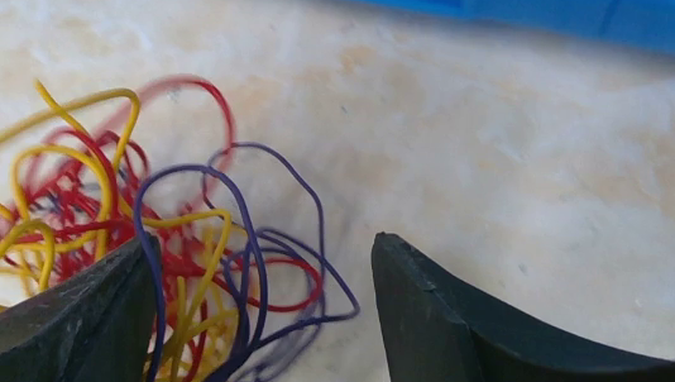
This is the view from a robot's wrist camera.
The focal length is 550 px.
estimated 3D distance, the spot at pixel (566,106) to the spot at pixel (354,259): 3.8 inches.
Distance (the spot at pixel (25,70), the spot at pixel (603,286)): 11.3 inches.
the spot at pixel (25,70) distance to camera: 10.9 inches.
sensor-to-spot at pixel (354,259) distance: 8.4 inches.
the spot at pixel (626,291) depth from viewpoint: 7.5 inches.
